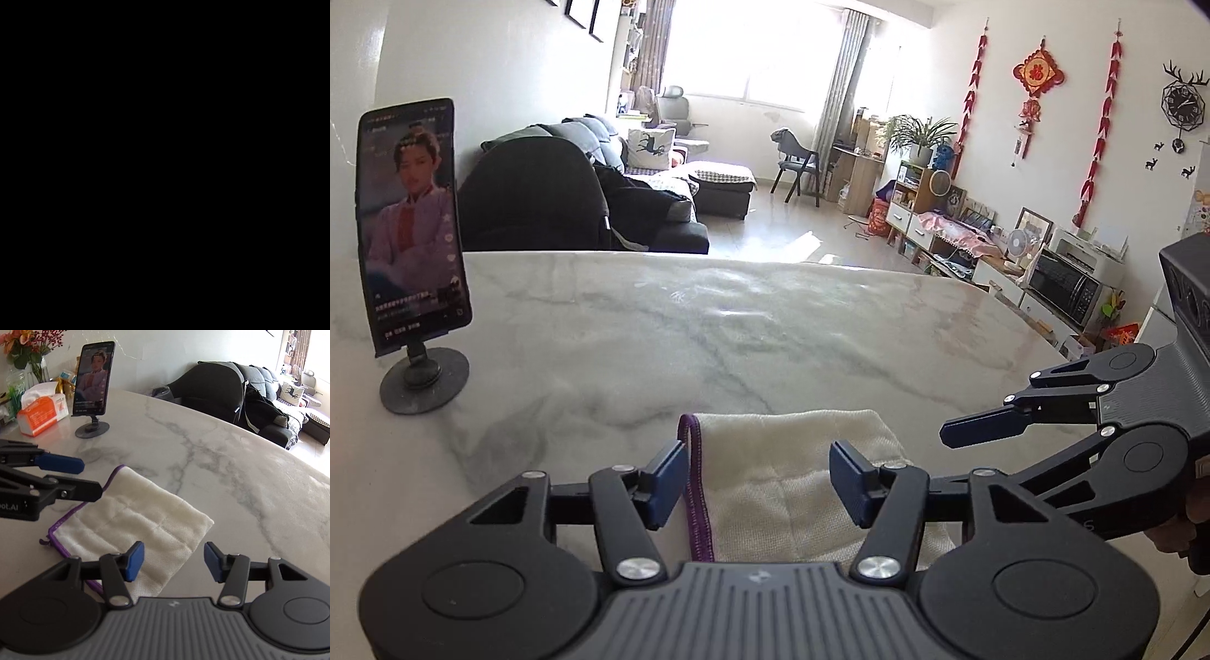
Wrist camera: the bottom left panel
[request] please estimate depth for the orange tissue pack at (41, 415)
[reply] 381 millimetres
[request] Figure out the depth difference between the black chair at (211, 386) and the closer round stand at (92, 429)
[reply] 566 millimetres
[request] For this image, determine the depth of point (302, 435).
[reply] 2274 millimetres
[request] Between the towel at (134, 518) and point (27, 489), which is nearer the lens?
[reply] point (27, 489)
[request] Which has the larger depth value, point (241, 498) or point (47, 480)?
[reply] point (241, 498)
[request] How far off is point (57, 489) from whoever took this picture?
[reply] 121 millimetres
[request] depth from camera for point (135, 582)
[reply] 170 millimetres
